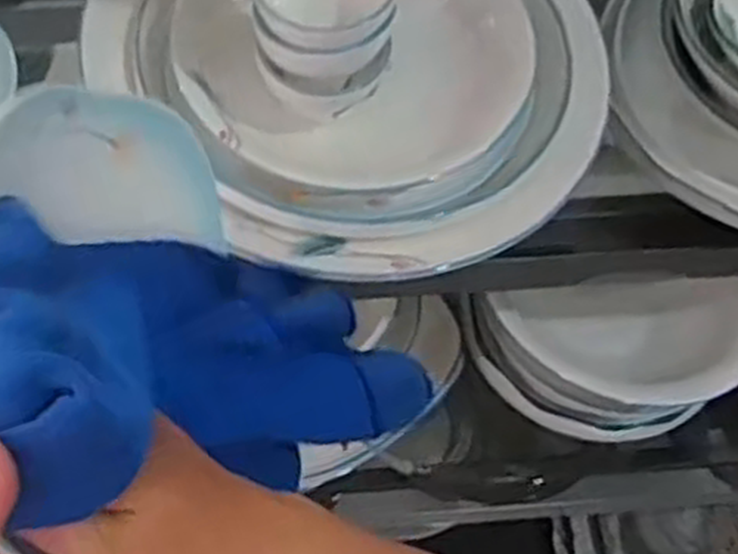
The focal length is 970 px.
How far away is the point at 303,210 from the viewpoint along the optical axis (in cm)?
66.4

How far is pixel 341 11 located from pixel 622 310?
0.462 m

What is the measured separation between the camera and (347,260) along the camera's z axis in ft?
2.113

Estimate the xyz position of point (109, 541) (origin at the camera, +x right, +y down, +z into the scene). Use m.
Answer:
(-0.098, 0.100, 0.353)

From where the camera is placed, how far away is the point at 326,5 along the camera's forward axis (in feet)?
2.107

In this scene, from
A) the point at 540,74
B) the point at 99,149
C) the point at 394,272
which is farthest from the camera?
the point at 540,74

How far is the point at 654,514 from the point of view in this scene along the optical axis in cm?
153.6

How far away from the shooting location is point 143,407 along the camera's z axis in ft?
1.204

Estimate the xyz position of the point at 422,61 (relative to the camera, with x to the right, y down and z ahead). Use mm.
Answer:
(33, -151, 731)

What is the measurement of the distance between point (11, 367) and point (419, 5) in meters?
0.503

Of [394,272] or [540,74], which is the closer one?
[394,272]

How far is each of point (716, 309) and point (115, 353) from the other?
0.741 meters

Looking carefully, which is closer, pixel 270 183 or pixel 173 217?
pixel 173 217

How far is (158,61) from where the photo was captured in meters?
0.688

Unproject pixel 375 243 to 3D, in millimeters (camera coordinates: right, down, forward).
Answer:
(1, -22, 658)

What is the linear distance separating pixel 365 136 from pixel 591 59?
16.6 cm

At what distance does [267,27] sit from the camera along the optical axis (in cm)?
63.1

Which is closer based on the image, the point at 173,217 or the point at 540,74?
the point at 173,217

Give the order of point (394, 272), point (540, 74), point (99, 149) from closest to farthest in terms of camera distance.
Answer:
point (99, 149)
point (394, 272)
point (540, 74)

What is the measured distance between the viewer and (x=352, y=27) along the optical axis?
0.646 metres

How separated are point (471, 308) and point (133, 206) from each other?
0.619 metres

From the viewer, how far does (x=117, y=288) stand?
403 millimetres

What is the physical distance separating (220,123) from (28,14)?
1.031 ft
